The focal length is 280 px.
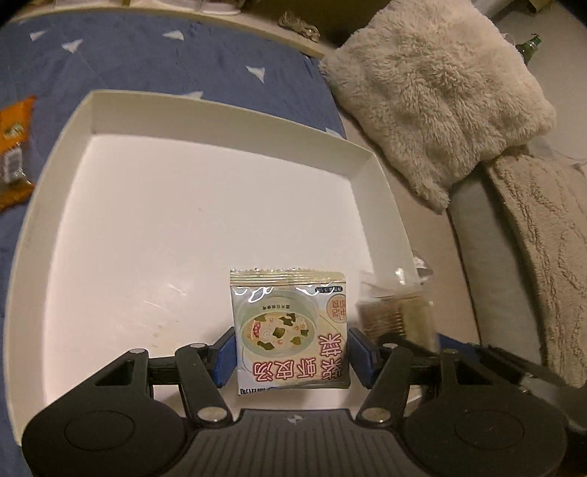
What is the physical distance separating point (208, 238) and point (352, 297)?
0.148m

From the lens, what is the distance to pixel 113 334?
153 millimetres

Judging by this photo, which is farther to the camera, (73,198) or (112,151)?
(112,151)

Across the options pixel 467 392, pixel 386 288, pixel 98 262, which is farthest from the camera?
pixel 386 288

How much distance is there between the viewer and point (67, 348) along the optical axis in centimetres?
13.1

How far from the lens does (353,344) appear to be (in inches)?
4.84

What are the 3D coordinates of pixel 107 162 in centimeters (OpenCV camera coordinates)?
(-16.9, -7.4, 20.7)

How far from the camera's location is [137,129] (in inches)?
8.97

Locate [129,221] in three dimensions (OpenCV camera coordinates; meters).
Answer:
(-0.132, -0.017, 0.196)

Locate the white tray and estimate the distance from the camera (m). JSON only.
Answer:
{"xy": [228, 120], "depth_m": 0.253}

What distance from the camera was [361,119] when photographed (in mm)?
444

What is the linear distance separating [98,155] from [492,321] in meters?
0.603

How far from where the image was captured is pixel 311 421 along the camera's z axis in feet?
0.179

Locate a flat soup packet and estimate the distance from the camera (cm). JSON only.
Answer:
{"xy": [291, 325], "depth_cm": 12.6}

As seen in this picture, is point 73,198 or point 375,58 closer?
point 73,198

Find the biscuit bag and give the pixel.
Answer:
(395, 314)

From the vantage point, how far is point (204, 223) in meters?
0.228

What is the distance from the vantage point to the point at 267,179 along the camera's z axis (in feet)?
0.933

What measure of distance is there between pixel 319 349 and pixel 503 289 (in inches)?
17.27

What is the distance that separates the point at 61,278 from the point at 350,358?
0.203 meters
